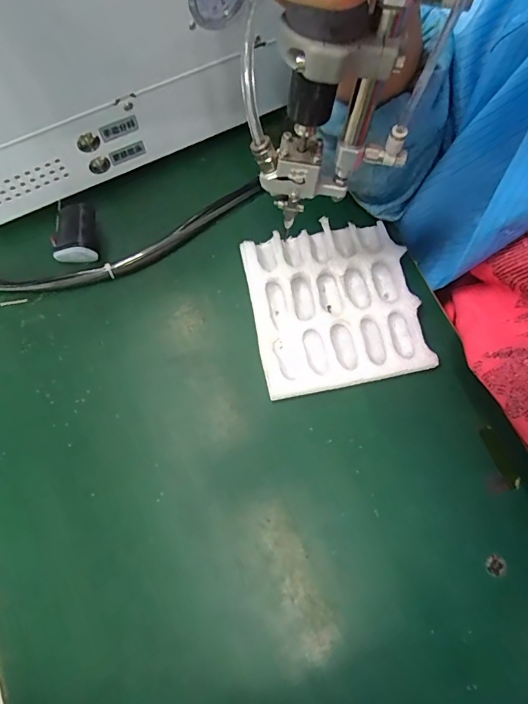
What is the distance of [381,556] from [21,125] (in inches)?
15.47

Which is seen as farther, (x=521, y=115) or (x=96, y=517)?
(x=96, y=517)

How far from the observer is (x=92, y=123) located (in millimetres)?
325

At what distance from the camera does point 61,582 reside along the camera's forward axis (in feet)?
0.984

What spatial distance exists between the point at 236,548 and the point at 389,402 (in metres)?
0.156

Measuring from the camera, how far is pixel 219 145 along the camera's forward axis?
40.1 centimetres

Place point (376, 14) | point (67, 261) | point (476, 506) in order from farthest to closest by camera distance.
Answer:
point (67, 261) → point (476, 506) → point (376, 14)

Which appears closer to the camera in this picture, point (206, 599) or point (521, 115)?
point (521, 115)

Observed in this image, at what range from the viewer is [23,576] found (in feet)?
0.983

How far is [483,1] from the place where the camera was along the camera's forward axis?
26.0cm

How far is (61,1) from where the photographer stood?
24.4 centimetres

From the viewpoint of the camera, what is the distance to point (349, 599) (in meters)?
0.304

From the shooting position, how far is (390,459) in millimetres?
328

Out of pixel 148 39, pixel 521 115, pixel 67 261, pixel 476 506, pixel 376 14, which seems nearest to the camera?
pixel 376 14

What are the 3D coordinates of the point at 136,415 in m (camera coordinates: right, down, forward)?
(-0.097, 0.049, 0.333)

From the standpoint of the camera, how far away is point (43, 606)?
295 mm

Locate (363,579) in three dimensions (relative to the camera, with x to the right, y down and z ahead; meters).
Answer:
(0.071, 0.161, 0.309)

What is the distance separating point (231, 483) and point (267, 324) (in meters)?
0.125

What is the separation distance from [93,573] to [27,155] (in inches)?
12.01

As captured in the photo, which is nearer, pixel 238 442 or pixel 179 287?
pixel 238 442

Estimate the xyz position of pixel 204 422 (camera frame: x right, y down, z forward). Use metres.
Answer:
(-0.045, 0.054, 0.335)

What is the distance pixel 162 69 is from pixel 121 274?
0.155m

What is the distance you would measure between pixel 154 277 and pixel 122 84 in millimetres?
142
